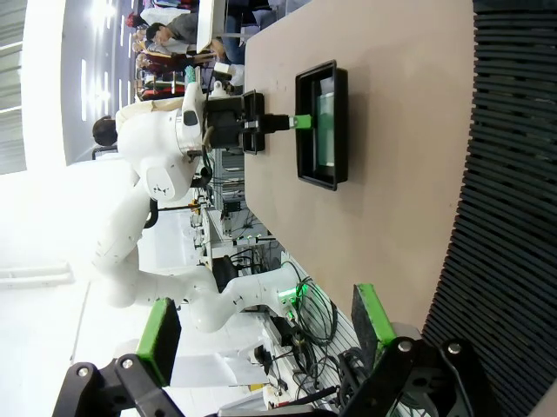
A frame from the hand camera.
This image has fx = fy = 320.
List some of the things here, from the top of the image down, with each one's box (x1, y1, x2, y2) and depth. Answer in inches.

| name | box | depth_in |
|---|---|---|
| black ribbed mat | [423, 0, 557, 416] | 9.7 |
| black plastic tray | [296, 61, 348, 190] | 20.1 |

